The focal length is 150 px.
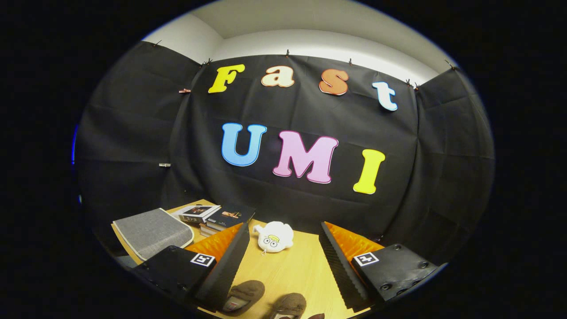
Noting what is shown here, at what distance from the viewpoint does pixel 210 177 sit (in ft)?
3.011

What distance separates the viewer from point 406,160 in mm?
711

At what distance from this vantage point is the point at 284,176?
0.846 m

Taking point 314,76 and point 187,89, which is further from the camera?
point 187,89

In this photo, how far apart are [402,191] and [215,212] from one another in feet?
3.602

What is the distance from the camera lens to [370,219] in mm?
778

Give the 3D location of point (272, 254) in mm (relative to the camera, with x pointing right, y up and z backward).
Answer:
(-66, -422, -491)

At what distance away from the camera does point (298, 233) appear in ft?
2.291

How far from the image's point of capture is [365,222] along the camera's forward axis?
0.785 metres

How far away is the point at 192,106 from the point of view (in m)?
0.906

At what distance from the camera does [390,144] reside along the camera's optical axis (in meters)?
0.723

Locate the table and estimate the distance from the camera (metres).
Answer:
(301,270), 0.402 metres

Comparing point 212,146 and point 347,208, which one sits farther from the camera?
point 212,146

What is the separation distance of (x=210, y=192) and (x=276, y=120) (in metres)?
0.733

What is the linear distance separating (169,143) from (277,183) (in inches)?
39.78

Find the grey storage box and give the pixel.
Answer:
(153,231)

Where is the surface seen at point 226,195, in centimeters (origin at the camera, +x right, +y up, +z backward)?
(-42.8, -23.6, -91.9)

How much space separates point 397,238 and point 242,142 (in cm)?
127.1
